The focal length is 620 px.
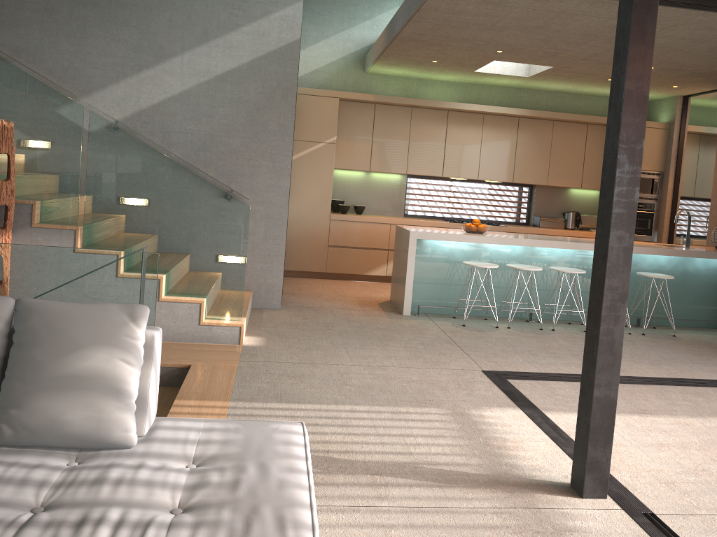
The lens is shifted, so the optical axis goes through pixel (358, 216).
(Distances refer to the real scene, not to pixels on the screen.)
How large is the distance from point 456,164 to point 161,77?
4373mm

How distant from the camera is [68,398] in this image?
209 cm

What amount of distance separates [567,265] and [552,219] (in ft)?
7.98

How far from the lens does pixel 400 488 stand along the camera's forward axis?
281 centimetres

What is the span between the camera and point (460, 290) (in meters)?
6.78

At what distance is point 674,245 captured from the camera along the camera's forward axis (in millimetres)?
7583

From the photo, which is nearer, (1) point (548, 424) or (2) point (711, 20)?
(1) point (548, 424)

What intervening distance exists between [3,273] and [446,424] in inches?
96.9

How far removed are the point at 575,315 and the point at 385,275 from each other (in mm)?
2638

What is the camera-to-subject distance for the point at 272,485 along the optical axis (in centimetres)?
193

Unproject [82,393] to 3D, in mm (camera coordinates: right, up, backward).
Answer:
(-933, -599, -2096)

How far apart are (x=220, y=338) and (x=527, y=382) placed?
2.39 meters

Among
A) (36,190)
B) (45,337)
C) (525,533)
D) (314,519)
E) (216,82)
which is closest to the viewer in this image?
(314,519)

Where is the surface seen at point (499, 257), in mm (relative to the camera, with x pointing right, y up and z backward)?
(1552, -452, -6807)

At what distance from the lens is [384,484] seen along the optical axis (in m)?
2.84

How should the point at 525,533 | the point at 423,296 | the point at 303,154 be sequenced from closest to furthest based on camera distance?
1. the point at 525,533
2. the point at 423,296
3. the point at 303,154

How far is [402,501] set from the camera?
270cm

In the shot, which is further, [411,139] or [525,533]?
[411,139]

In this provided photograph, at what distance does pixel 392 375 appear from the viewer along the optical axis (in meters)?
4.47

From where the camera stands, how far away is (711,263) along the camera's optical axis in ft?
23.4

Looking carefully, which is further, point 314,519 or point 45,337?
point 45,337

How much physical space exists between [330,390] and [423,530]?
1.63m

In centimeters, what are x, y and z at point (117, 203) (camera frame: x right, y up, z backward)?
(-189, 11, -484)
